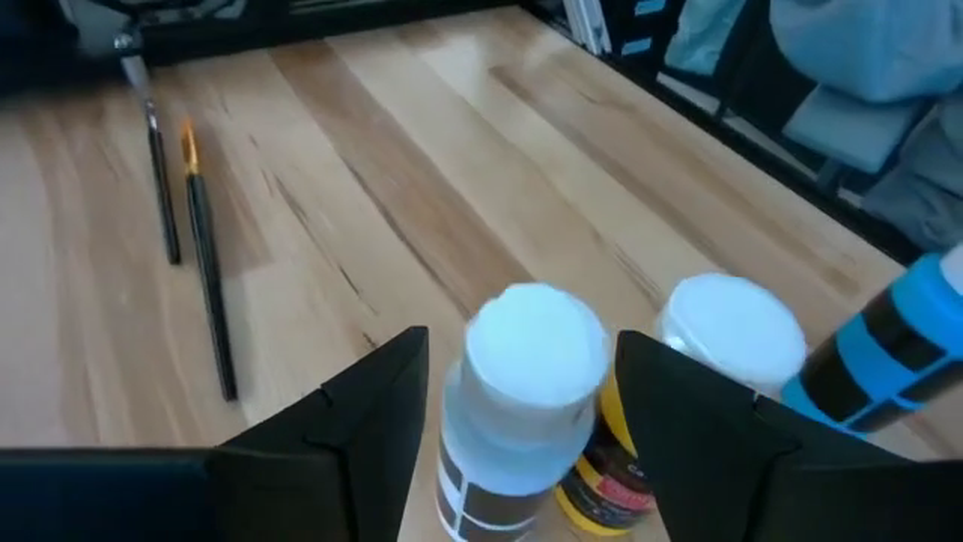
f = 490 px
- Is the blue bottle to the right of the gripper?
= yes
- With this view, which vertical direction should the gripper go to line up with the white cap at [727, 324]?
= up
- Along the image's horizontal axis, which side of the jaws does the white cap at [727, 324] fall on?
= right
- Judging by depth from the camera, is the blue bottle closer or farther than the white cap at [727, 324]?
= farther
